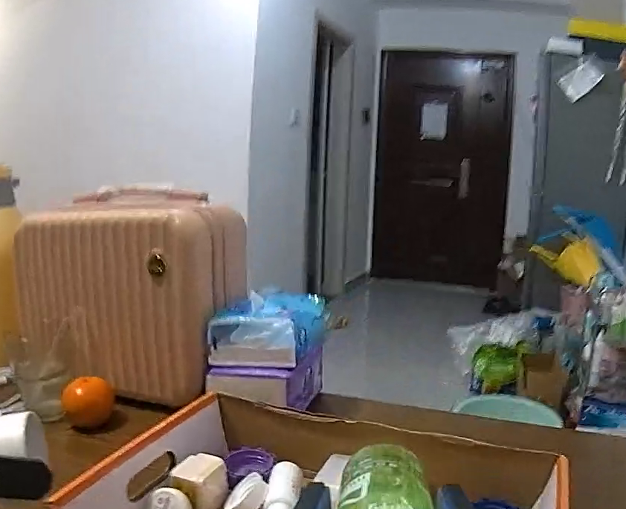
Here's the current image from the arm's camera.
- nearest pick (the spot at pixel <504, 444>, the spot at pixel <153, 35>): the spot at pixel <504, 444>
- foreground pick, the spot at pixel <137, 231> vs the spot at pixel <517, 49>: the spot at pixel <137, 231>
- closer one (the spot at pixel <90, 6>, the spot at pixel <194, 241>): the spot at pixel <194, 241>
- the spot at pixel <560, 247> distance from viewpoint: 2.71 m
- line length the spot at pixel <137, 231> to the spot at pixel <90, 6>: 3.36 m
